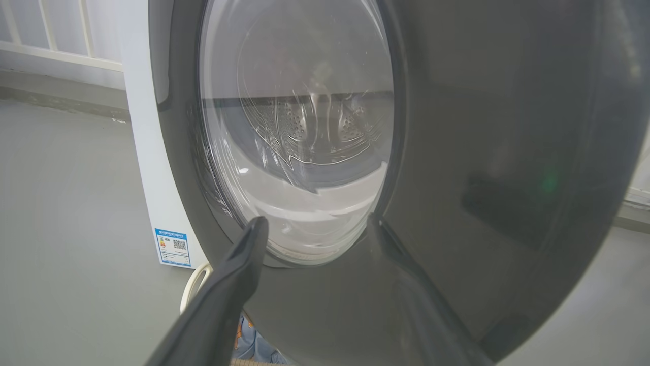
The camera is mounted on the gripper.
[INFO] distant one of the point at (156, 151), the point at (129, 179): point at (129, 179)
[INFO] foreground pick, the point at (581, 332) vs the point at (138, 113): point at (138, 113)
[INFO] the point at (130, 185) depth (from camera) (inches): 31.6
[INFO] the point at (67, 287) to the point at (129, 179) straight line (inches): 16.5
